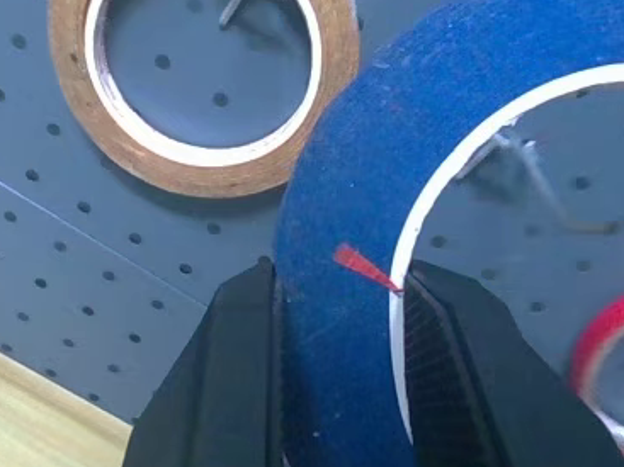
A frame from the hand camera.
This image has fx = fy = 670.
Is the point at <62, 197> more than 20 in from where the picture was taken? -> no
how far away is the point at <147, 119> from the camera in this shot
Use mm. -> Looks like 235 mm.
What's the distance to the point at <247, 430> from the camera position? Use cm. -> 6.4 cm or so.
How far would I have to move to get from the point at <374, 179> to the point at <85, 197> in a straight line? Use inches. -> About 7.3 in, straight-line.
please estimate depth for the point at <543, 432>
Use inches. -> I'd estimate 2.6 in.
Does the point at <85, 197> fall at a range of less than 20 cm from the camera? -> no
